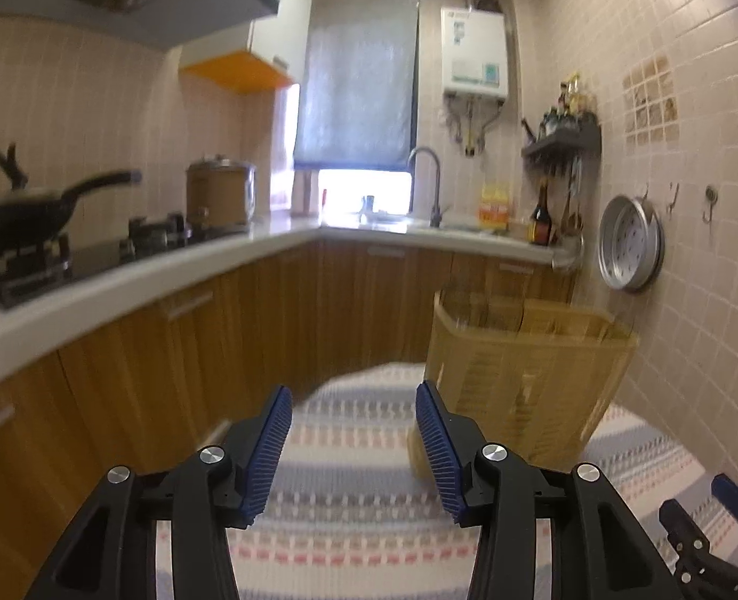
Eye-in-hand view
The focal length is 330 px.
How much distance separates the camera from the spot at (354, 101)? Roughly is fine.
158 centimetres

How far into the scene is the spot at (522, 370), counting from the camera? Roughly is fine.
21 centimetres

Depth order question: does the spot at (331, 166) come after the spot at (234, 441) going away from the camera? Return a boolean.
True

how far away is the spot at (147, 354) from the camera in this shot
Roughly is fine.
48 centimetres

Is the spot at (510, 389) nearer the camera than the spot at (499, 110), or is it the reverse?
The spot at (510, 389)

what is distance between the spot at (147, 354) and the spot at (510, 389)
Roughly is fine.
55 centimetres

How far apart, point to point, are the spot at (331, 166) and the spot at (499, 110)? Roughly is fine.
97 centimetres

